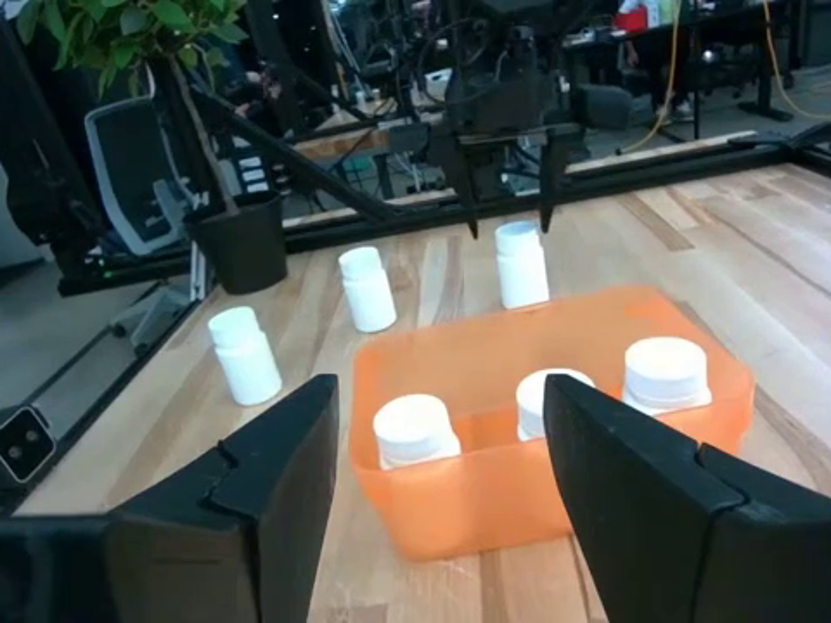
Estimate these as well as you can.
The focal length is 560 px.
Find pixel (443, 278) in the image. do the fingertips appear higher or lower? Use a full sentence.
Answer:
The fingertips are lower in the image.
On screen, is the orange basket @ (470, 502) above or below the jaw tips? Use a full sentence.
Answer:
In the image, the orange basket @ (470, 502) is below the jaw tips.
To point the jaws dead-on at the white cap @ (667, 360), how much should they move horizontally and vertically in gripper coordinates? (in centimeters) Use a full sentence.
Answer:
To line the gripper up with the white cap @ (667, 360) in its own frame, it should move 11.2 cm to the right and 5.8 cm down.
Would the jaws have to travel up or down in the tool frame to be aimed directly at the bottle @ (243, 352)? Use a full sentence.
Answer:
For pointing at the bottle @ (243, 352), the required vertical shift in the gripper's own frame is down.
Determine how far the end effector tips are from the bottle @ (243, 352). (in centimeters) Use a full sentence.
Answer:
The distance separating the bottle @ (243, 352) from the fingertips is 34.5 cm.
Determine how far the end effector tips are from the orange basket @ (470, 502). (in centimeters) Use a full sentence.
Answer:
The distance separating the orange basket @ (470, 502) from the fingertips is 16.2 cm.
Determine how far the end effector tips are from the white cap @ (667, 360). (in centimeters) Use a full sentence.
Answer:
The distance separating the white cap @ (667, 360) from the fingertips is 18.9 cm.
